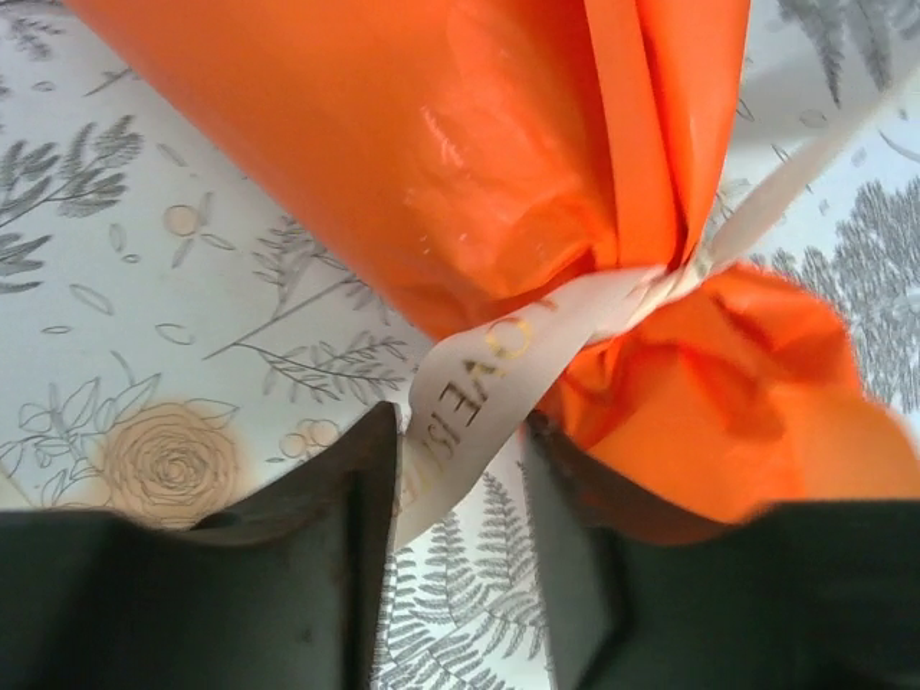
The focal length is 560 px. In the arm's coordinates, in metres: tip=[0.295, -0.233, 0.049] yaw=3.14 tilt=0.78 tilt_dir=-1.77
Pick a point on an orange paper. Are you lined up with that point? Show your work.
Orange paper: at (433, 144)
Going straight down, the gripper lands at: (459, 417)
Error right in the image: about -0.009 m
Error up in the image: about 0.065 m
Image right, in the arm's axes = (cos(yaw), sin(yaw)) = (cos(3.14), sin(3.14)) = (-1.000, 0.002)
Image up, in the arm's axes = (-sin(yaw), cos(yaw)) = (-0.002, -1.000)
Move = error right * image right + error up * image up = -0.009 * (-1.000, 0.002) + 0.065 * (-0.002, -1.000) = (0.009, -0.065) m
Target = tip + move = (0.295, -0.233) + (0.009, -0.065) = (0.304, -0.298) m
Length of the move = sqrt(0.009^2 + (-0.065)^2) = 0.066 m
Lined up (within 0.02 m)? 0.066 >= 0.02, so no
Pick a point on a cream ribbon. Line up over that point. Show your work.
Cream ribbon: at (475, 367)
Going straight down, the gripper lands at: (459, 417)
Error right in the image: about 0.000 m
Error up in the image: about 0.017 m
Image right, in the arm's axes = (cos(yaw), sin(yaw)) = (cos(3.14), sin(3.14)) = (-1.000, 0.002)
Image up, in the arm's axes = (-sin(yaw), cos(yaw)) = (-0.002, -1.000)
Move = error right * image right + error up * image up = 0.000 * (-1.000, 0.002) + 0.017 * (-0.002, -1.000) = (0.000, -0.017) m
Target = tip + move = (0.295, -0.233) + (0.000, -0.017) = (0.295, -0.250) m
Length of the move = sqrt(0.000^2 + (-0.017)^2) = 0.017 m
Lined up to begin with (within 0.02 m)? 0.017 < 0.02, so yes
